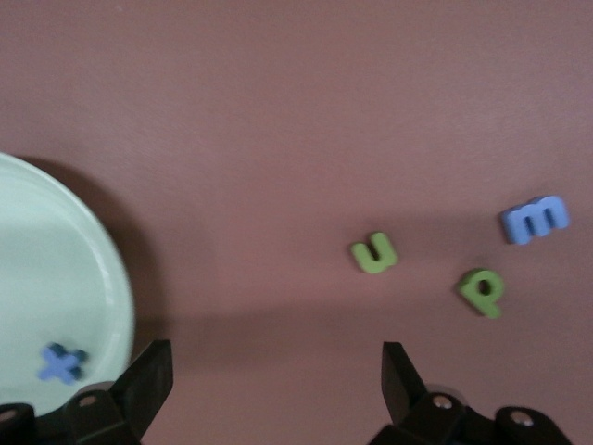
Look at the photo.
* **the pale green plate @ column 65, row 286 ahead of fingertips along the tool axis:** 7.6 centimeters
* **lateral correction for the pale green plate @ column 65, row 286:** Left
